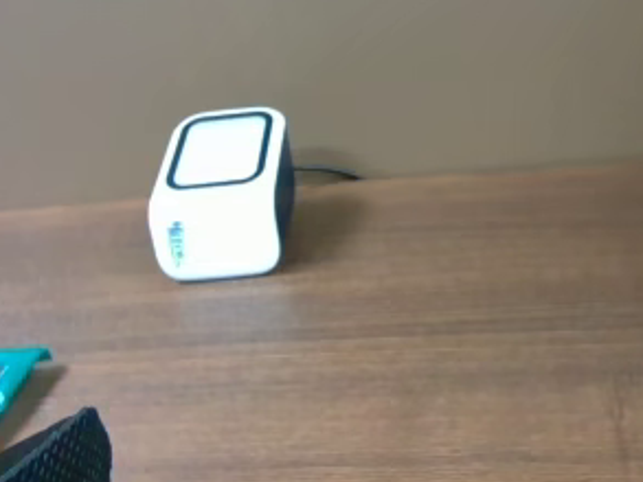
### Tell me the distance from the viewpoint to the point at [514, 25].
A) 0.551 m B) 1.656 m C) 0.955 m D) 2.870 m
A)

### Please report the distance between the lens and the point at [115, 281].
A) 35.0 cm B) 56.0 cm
B)

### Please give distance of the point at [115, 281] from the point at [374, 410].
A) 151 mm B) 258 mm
B)

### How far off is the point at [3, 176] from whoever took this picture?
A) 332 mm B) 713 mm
B)

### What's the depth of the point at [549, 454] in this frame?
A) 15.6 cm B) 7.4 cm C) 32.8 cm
C)

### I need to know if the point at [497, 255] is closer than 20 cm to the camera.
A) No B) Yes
A)

